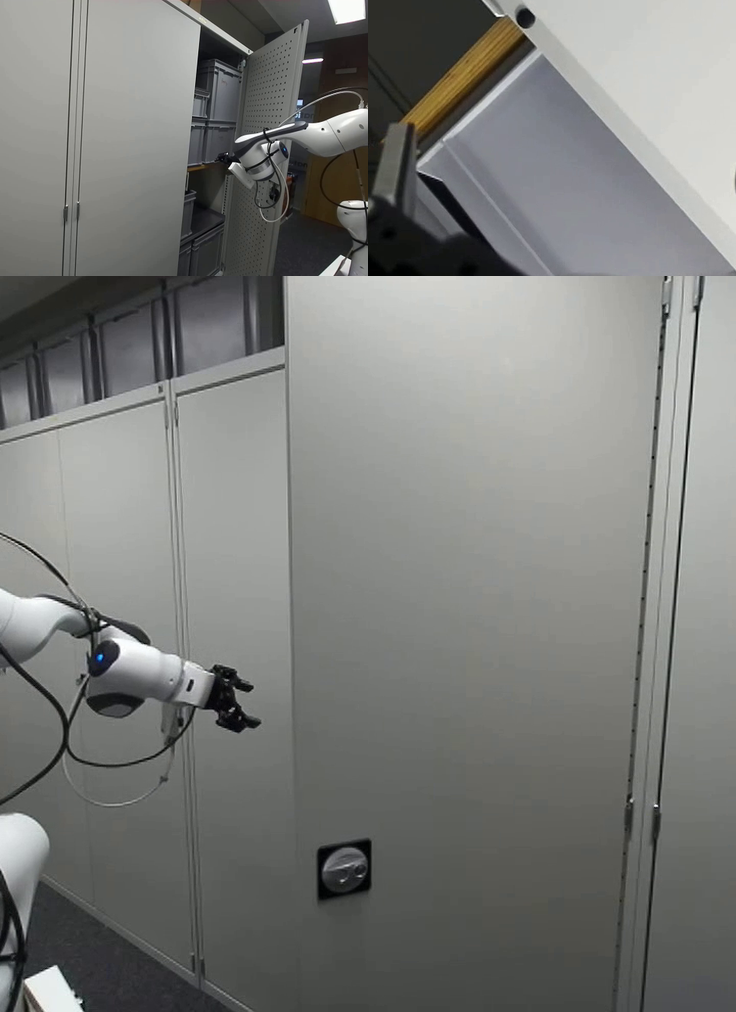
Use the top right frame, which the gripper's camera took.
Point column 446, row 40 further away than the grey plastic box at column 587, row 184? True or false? True
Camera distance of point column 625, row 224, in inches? Roughly 19.5in
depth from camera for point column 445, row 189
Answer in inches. Roughly 22.4in
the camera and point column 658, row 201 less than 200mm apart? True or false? False
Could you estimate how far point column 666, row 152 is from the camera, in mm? Roughly 437mm
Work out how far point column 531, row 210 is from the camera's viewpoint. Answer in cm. Roughly 51.2cm
